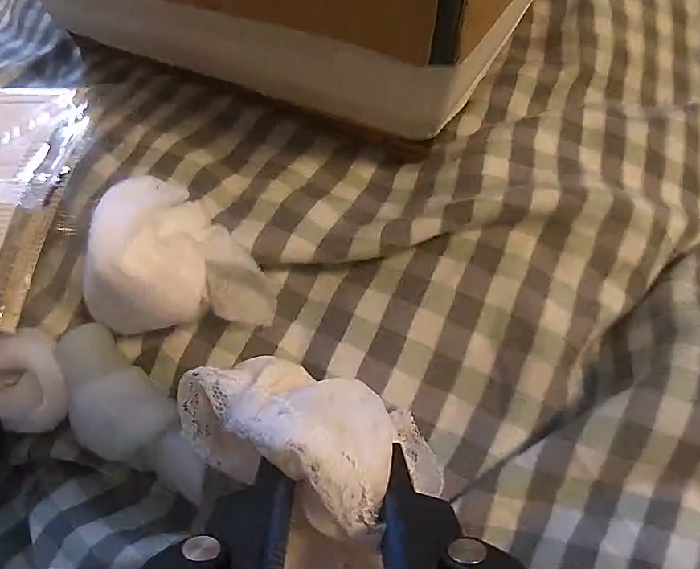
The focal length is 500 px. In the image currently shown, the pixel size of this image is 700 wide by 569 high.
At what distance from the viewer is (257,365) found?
0.397ft

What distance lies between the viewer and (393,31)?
0.425 ft

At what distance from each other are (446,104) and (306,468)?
0.13 m

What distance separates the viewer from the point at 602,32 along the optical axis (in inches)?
7.81

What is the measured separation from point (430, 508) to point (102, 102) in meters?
0.22

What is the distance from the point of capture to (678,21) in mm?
190

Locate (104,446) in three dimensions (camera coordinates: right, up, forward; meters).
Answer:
(-0.074, -0.047, 0.130)

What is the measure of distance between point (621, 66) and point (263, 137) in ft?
0.56

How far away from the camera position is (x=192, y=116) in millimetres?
197

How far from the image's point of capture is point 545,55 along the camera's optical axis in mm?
208

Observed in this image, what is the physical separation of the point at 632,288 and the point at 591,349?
0.096 ft

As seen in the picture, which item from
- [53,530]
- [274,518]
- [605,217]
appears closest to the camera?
[274,518]

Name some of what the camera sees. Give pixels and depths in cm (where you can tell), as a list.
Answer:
- bed (697, 190): 16.6 cm
- lace-trimmed white sock (317, 430)

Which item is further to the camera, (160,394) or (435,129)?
(435,129)

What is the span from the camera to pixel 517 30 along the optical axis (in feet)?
0.71

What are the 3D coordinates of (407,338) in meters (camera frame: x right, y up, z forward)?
(0.018, -0.016, 0.151)

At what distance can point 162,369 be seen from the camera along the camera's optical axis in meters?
0.15
